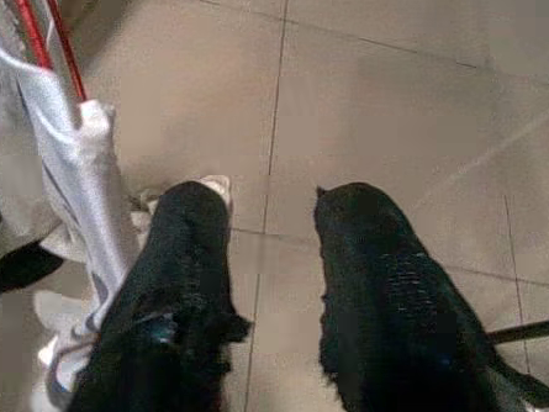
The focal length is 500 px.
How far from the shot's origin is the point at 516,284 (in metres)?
0.998

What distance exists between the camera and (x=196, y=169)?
94.1 cm

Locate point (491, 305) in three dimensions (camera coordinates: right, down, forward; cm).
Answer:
(40.2, 18.3, 97.4)

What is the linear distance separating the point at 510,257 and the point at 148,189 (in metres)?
0.710

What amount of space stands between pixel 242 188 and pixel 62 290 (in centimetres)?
36.3

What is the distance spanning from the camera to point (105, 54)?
99.5 centimetres

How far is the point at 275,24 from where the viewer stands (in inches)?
43.19

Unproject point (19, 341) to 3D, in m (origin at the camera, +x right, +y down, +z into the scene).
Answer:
(-0.407, 0.215, 0.783)

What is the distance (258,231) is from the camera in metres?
0.925

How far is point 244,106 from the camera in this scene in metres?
1.009

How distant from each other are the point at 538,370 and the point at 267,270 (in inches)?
20.31

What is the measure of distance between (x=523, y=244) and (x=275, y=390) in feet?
1.881

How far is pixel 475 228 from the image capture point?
3.350ft

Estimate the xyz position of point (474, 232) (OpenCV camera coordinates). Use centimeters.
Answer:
(39.1, 5.0, 101.7)

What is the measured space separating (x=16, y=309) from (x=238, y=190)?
0.430 m

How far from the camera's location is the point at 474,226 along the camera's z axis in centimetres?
102.2

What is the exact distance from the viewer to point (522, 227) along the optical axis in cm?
104.4
